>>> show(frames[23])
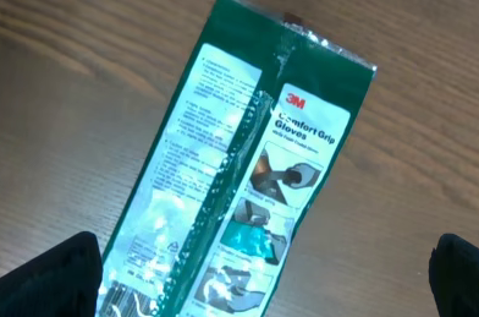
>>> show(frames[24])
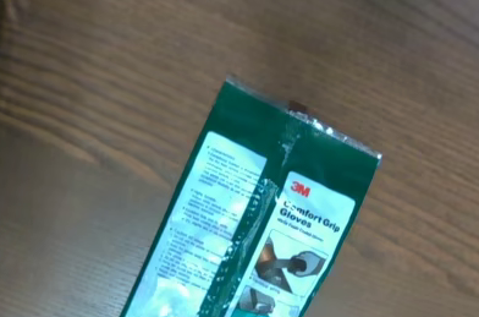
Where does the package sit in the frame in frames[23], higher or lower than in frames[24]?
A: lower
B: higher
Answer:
B
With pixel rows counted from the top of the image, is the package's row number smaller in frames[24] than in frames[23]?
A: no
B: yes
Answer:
A
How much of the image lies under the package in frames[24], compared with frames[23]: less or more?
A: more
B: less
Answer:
B
